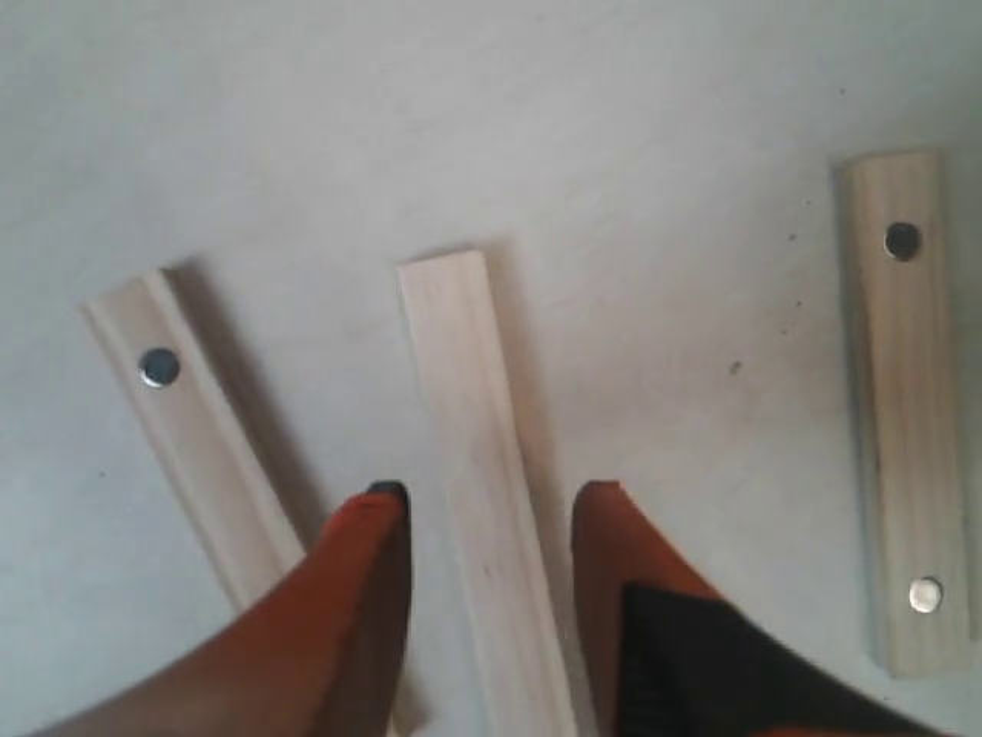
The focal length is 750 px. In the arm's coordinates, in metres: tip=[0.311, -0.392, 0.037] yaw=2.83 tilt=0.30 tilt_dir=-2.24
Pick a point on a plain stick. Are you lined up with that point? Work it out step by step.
Plain stick: at (468, 399)
Going straight down, the gripper lands at: (477, 475)
Offset right in the picture ≈ -0.002 m
Offset up in the picture ≈ 0.016 m
Picture right, in the arm's axes = (cos(yaw), sin(yaw)) = (cos(2.83), sin(2.83)) = (-0.952, 0.307)
Picture up, in the arm's axes = (-sin(yaw), cos(yaw)) = (-0.307, -0.952)
Move = offset right × picture right + offset up × picture up = -0.002 × (-0.952, 0.307) + 0.016 × (-0.307, -0.952) = (-0.003, -0.016) m
Goal = tip + move = (0.311, -0.392) + (-0.003, -0.016) = (0.308, -0.408) m
Length of the move = √((-0.003)² + (-0.016)²) = 0.016 m
Lined up (within 0.02 m)? 0.016 < 0.02, so yes
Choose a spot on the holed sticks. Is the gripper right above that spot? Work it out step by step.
Holed sticks: at (186, 416)
Going straight down, the gripper lands at: (477, 475)
Offset right in the picture ≈ -0.059 m
Offset up in the picture ≈ 0.013 m
Picture right, in the arm's axes = (cos(yaw), sin(yaw)) = (cos(2.83), sin(2.83)) = (-0.952, 0.307)
Picture up, in the arm's axes = (-sin(yaw), cos(yaw)) = (-0.307, -0.952)
Move = offset right × picture right + offset up × picture up = -0.059 × (-0.952, 0.307) + 0.013 × (-0.307, -0.952) = (0.052, -0.030) m
Goal = tip + move = (0.311, -0.392) + (0.052, -0.030) = (0.363, -0.422) m
Length of the move = √(0.052² + (-0.030)²) = 0.060 m
Lined up (within 0.02 m)? 0.060 ≥ 0.02, so no
